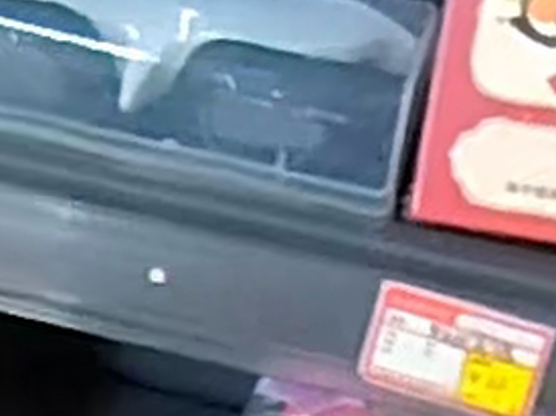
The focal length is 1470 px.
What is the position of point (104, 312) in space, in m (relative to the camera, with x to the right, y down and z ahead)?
(-0.055, 0.033, 0.459)

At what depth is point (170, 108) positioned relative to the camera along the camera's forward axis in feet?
1.465

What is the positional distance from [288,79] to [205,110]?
27 mm

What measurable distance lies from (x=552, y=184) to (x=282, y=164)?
3.07 inches

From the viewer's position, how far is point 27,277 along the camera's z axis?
1.521 ft

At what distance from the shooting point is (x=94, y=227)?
0.456 m

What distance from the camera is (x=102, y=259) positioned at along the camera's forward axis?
0.457m

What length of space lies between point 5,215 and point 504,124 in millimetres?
158

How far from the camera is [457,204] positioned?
42.2cm

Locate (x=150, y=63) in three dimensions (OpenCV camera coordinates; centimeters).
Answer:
(-3.9, -4.4, 44.9)

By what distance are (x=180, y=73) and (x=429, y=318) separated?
10.5 centimetres

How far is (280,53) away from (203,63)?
0.93 inches

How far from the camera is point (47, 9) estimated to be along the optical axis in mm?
461

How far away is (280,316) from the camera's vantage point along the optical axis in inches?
17.90

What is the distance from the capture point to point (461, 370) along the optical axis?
44.1cm

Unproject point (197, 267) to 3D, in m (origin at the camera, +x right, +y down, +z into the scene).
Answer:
(-0.025, 0.018, 0.452)

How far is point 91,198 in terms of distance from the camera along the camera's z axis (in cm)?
45.5
